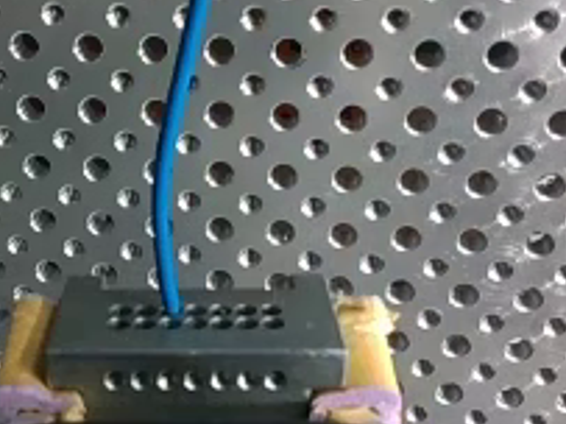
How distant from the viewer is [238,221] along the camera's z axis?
0.283 m

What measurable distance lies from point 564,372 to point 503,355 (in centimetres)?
2.3

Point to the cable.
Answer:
(171, 129)

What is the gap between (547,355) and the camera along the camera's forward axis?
0.305 meters

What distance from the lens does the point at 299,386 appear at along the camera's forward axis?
106 millimetres

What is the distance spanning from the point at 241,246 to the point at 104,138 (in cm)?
6.0

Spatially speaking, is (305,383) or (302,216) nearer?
(305,383)

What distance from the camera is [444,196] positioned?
277 mm

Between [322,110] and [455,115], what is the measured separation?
40mm

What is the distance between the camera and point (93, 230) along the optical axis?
0.286 m

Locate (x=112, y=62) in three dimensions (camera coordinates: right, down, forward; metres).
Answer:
(-0.053, -0.047, 0.260)

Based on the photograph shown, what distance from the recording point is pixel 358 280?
293 mm

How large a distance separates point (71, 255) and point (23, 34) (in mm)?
78

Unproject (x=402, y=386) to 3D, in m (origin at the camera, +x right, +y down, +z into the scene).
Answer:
(0.043, 0.064, 0.314)

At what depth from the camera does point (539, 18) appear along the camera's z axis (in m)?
0.255

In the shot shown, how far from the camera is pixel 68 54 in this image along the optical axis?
25.9cm

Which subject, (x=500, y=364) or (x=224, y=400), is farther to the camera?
(x=500, y=364)
